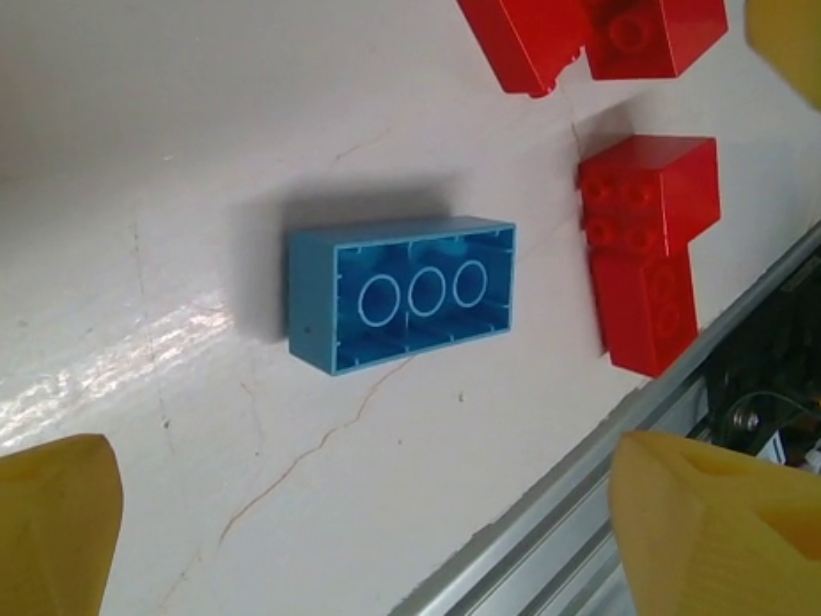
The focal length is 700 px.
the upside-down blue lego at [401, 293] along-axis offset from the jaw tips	0.082 m
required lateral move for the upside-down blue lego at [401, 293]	right
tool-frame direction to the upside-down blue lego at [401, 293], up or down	down
